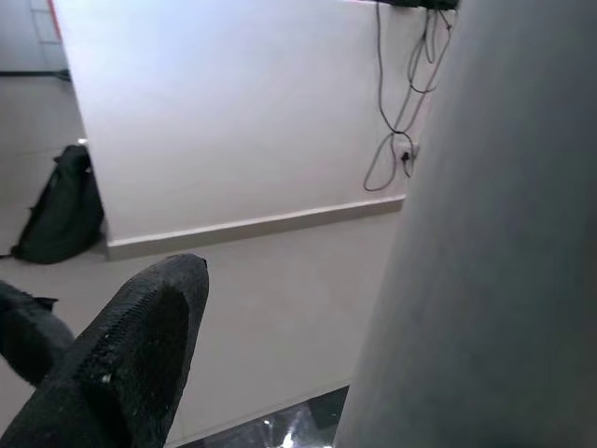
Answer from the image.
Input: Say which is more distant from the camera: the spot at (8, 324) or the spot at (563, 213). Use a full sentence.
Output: Seen from the camera, of the spot at (8, 324) and the spot at (563, 213) the further one is the spot at (8, 324).
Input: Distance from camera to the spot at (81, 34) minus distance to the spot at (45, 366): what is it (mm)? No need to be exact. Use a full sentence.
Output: The depth gap between the spot at (45, 366) and the farther spot at (81, 34) is 736 mm.
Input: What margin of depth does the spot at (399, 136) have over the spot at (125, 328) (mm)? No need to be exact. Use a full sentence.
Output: Relative to the camera, the spot at (399, 136) is deeper than the spot at (125, 328) by 1361 mm.
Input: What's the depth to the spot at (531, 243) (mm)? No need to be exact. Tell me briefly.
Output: The depth at the spot at (531, 243) is 83 mm.
